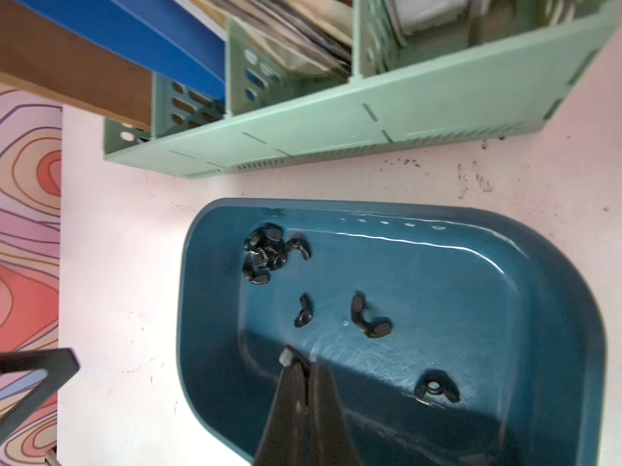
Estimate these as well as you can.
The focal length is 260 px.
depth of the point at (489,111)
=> It's roughly 0.135 meters from the lens.
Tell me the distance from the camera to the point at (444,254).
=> The camera is 0.176 meters from the point at (444,254).
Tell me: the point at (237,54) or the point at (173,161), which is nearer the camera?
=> The point at (237,54).
